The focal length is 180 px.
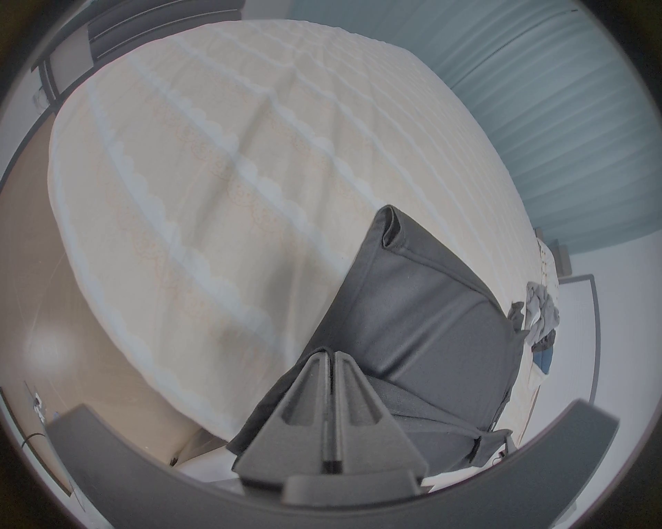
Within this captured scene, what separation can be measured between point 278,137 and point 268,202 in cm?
7.1

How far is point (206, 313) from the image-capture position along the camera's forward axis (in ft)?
0.331

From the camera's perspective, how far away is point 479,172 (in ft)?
1.167

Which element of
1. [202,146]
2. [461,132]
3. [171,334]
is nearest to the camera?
[171,334]

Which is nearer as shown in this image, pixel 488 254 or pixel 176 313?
pixel 176 313

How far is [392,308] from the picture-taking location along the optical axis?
14.8 centimetres

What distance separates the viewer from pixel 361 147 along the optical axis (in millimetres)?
180

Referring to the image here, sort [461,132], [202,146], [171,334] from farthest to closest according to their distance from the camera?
[461,132] → [202,146] → [171,334]

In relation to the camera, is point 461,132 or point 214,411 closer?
point 214,411

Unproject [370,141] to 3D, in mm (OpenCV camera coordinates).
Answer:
(50, -150, 189)

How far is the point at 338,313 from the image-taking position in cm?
13.4

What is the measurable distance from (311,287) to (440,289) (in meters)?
0.143

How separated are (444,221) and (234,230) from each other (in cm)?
25.5

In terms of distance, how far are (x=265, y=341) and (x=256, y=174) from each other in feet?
0.418

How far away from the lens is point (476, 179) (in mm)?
330

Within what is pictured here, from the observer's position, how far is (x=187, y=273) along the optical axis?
0.324 feet

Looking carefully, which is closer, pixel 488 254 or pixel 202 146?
pixel 202 146

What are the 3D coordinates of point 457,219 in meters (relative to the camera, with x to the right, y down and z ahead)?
(0.202, -0.071, 0.242)

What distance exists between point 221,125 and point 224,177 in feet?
0.198

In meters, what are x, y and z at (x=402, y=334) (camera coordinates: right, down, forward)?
(0.064, 0.062, 0.147)

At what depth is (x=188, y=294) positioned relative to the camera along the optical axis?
9.7cm

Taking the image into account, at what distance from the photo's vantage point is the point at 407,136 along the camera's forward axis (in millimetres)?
228

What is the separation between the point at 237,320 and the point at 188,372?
0.053m
